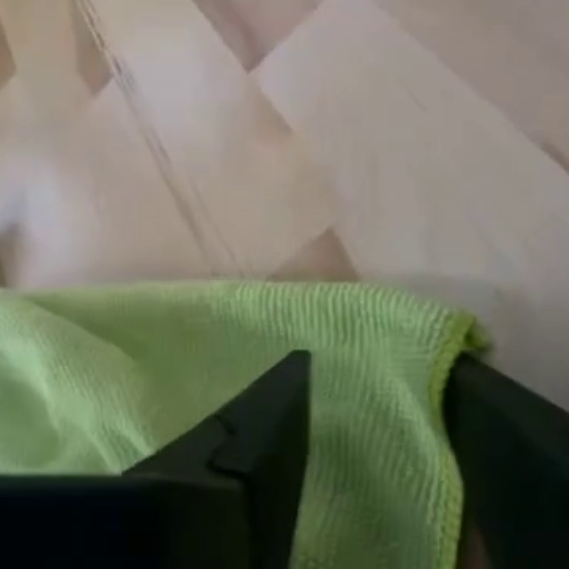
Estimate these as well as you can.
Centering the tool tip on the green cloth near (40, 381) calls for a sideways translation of 94 mm left.
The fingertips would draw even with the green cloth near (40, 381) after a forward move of 27 mm.
